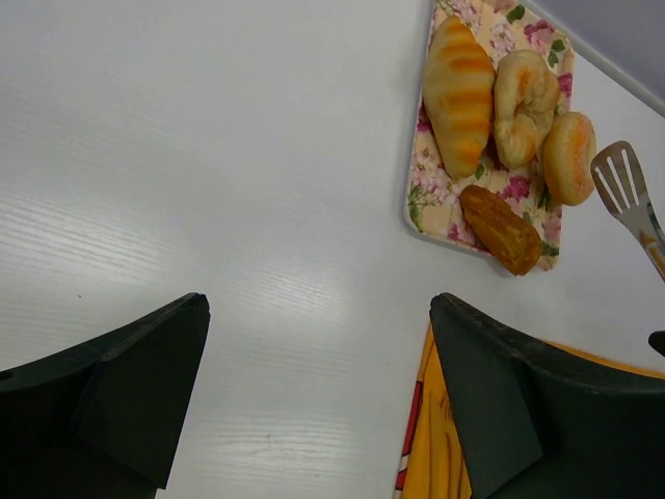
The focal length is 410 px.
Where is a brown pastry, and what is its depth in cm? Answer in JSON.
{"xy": [511, 238], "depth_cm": 39.0}
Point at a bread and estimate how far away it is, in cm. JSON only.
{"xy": [458, 75], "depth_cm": 35.7}
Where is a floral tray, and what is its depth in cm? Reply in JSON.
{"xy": [504, 26], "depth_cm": 46.1}
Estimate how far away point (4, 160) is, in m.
0.252
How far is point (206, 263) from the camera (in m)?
0.301
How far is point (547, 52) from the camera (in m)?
0.491
